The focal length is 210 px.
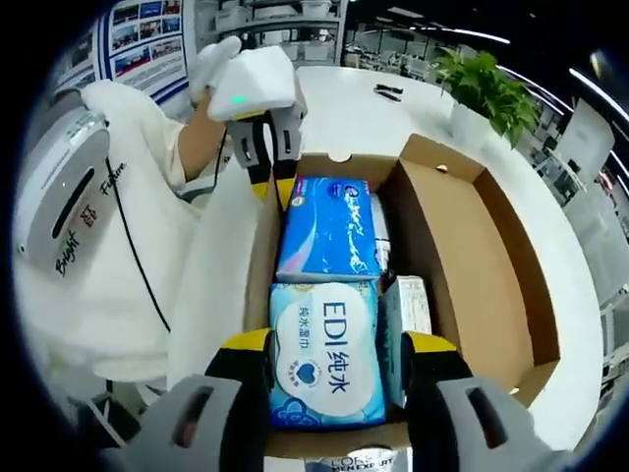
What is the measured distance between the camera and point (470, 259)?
0.564 ft

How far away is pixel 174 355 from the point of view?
0.554 ft

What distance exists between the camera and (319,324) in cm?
15.2

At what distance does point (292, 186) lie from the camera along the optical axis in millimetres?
228

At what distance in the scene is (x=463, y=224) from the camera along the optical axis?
19.9cm

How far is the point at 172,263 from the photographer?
0.237 metres

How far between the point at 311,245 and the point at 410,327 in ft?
0.385

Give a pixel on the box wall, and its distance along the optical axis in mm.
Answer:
(257, 260), 162 mm

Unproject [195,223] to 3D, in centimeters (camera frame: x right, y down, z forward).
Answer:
(-22.2, -2.7, 28.4)

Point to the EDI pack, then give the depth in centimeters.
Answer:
[325, 366], 13.4 centimeters

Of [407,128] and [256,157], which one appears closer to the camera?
[256,157]

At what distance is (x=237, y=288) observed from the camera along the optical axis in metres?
0.230

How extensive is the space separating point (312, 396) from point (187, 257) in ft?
0.822

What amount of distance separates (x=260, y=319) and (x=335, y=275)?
0.076 meters

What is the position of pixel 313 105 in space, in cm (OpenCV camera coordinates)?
(-5.9, -43.0, 55.9)

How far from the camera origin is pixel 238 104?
0.110 meters

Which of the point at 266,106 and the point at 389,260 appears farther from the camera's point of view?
the point at 389,260

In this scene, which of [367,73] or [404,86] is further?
[367,73]

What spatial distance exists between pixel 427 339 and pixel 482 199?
0.889ft
